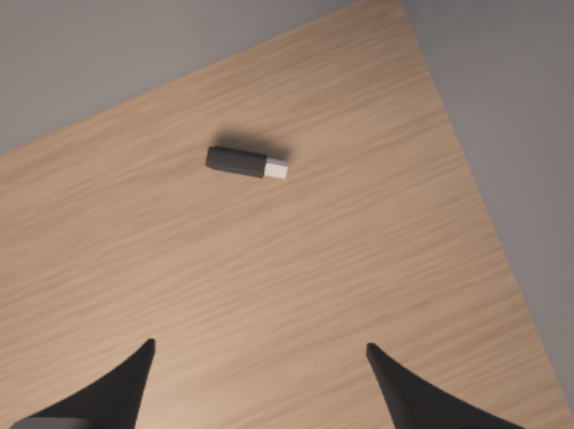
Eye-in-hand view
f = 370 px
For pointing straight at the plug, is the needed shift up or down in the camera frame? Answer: Up.
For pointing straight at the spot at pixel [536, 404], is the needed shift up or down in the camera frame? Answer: Down.
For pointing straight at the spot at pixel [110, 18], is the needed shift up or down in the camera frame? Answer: Up.
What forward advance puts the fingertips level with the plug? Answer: 12.0 centimeters.
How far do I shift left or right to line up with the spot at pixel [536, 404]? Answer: Right 20.0 centimeters.
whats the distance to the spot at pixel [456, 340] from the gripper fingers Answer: 19.3 centimeters.
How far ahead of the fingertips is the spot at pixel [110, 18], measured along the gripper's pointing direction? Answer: 16.0 centimeters.
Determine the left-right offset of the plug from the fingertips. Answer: Left 0.5 centimeters.
